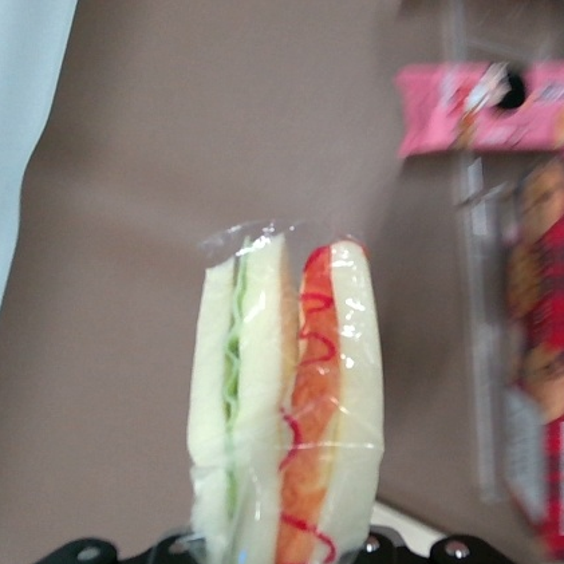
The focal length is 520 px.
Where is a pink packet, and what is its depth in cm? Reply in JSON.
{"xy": [454, 101], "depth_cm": 32.7}
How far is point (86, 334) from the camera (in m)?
0.45
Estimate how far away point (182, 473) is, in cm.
45.3
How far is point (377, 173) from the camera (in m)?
0.40
